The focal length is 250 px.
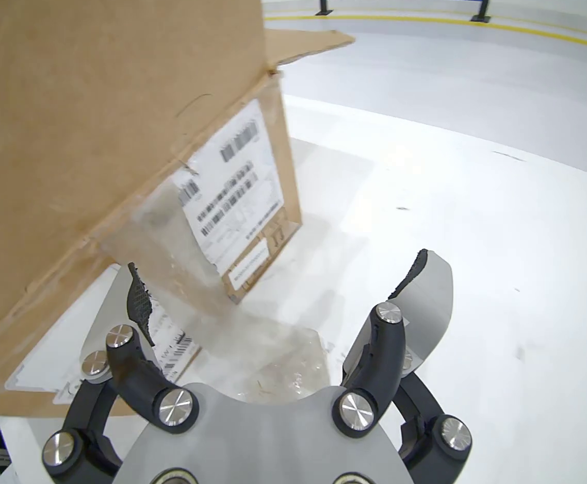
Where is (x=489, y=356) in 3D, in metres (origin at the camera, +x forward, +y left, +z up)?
(0.189, -0.150, -0.089)

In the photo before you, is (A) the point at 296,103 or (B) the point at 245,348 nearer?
(B) the point at 245,348

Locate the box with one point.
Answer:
[238,192]

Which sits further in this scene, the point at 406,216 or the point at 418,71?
the point at 418,71

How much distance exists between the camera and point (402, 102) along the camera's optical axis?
4.731 ft

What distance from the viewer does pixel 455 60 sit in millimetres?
1602

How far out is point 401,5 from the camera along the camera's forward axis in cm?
210.6

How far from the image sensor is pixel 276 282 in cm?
24.8

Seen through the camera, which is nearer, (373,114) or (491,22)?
(373,114)

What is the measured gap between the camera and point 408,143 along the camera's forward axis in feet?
1.06

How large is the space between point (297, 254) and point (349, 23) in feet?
9.25

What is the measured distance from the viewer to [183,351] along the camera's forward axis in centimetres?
20.0

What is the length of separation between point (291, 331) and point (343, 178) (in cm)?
19.1

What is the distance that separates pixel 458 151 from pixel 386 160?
3.48 inches

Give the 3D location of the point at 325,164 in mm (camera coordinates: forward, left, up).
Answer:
(325, -39, 101)

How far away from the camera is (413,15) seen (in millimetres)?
2062

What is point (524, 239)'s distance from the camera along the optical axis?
0.765 ft

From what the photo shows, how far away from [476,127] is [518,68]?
727mm
